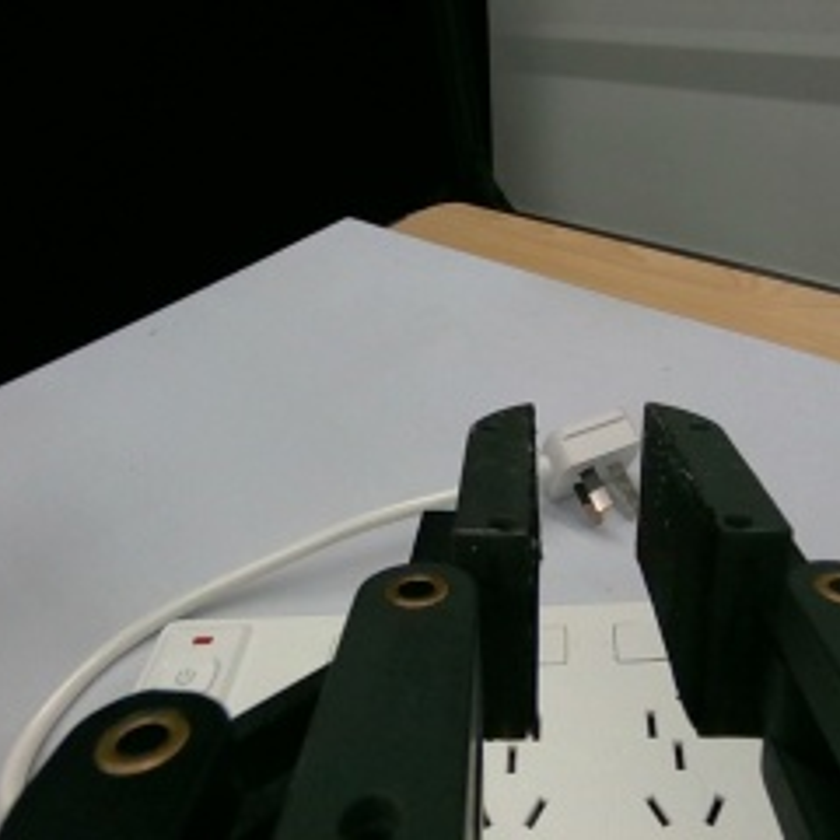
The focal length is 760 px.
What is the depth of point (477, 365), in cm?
39.8
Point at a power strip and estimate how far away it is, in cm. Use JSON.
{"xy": [621, 775], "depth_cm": 19.3}
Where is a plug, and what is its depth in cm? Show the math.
Position in the image: (589, 449)
Edge pixels: (591, 421), (591, 519)
Size in the image = 519 − 421 = 98 px
True size ≈ 3.9 cm
Depth = focal length × true size ÷ size in the image = 760 × 3.9 ÷ 98 = 30.2 cm
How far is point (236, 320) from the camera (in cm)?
47.5
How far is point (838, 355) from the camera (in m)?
0.40
